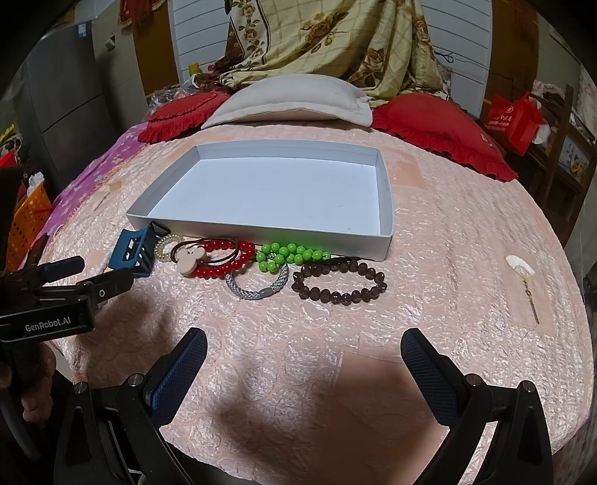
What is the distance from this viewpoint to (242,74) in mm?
730

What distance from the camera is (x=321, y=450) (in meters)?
0.121

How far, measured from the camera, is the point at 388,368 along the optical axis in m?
0.156

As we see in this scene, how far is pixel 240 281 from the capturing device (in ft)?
0.702

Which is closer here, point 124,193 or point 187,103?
point 124,193

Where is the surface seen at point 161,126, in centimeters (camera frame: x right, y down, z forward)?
(-41.0, -40.8, 49.3)

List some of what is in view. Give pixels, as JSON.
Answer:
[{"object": "green bead bracelet", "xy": [294, 255]}, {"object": "silver woven bracelet", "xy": [257, 289]}, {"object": "dark brown bead bracelet", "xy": [339, 283]}]

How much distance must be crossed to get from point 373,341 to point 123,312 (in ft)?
0.826

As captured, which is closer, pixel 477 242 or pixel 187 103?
pixel 477 242

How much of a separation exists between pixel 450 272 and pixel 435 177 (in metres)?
0.210

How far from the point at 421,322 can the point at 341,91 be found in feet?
1.656

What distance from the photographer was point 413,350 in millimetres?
94

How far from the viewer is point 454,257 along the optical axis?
218 millimetres

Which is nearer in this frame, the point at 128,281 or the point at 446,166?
the point at 128,281

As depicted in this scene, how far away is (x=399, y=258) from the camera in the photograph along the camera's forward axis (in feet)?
0.725

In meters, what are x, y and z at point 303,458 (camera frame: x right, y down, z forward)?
(0.002, 0.134, 0.118)

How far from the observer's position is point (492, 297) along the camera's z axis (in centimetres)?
18.3

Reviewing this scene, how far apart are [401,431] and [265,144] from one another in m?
0.429
